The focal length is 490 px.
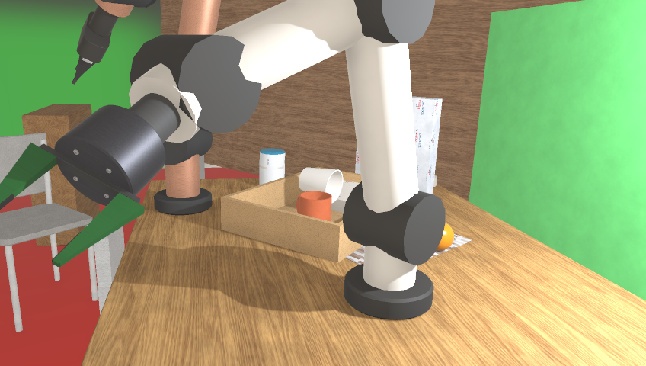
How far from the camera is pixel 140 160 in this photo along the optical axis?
45.6 cm

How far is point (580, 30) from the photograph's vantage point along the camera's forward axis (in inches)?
48.16

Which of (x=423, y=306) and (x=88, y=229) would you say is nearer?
(x=88, y=229)

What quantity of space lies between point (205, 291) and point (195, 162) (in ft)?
1.51

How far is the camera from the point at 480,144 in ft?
5.50

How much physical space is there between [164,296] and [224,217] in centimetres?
31.1

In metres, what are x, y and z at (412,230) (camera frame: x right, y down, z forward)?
(0.129, 0.069, 0.700)

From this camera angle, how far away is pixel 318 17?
22.55 inches

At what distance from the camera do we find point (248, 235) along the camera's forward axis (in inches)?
40.91

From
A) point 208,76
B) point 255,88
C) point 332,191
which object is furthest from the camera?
point 332,191

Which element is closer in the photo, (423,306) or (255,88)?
(255,88)

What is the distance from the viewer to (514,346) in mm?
679

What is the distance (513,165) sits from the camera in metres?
1.50

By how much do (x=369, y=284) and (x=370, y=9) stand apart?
0.41 m

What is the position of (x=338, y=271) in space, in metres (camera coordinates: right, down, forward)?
(0.029, 0.162, 0.895)

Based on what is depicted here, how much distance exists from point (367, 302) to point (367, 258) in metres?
0.07

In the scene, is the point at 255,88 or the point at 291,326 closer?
the point at 255,88

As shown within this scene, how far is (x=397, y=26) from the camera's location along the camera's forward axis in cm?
58.1

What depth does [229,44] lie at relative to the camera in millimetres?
544

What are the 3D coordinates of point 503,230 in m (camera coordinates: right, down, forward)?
(0.428, 0.113, 1.148)

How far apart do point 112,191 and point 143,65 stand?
0.610 ft

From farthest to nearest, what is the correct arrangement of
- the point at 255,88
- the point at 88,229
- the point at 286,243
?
the point at 286,243 > the point at 255,88 > the point at 88,229

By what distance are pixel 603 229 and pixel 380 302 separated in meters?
0.74
